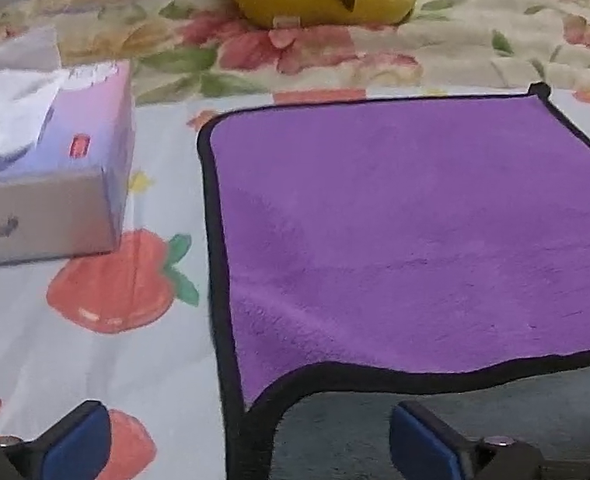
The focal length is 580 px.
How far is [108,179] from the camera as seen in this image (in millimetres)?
280

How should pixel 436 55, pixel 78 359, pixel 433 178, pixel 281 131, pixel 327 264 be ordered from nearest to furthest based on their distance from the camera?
1. pixel 78 359
2. pixel 327 264
3. pixel 433 178
4. pixel 281 131
5. pixel 436 55

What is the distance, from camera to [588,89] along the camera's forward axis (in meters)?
0.521

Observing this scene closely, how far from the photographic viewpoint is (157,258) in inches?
11.56

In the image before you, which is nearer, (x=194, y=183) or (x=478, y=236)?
(x=478, y=236)

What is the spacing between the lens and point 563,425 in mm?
191

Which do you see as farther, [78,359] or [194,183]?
[194,183]

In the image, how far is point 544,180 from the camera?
0.352m

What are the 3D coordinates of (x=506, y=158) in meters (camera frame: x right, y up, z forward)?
(0.143, 0.056, 0.372)

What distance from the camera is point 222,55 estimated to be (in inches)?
22.21

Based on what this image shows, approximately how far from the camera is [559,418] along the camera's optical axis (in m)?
0.194

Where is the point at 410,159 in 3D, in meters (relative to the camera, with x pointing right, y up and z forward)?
(0.075, 0.052, 0.366)

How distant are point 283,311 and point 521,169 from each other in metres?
0.204

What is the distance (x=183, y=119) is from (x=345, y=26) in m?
0.278

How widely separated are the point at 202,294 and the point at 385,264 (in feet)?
0.299

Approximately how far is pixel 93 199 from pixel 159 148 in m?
0.116

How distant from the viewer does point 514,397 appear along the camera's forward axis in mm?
204

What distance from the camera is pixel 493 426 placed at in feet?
0.623

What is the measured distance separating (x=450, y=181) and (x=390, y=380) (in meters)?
0.179

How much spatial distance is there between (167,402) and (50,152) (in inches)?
5.60

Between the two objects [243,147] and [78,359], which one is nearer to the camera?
[78,359]

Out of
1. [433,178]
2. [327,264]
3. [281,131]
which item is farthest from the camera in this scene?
[281,131]

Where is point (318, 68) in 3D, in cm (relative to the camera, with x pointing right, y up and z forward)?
(2.4, 16.8, 54.9)
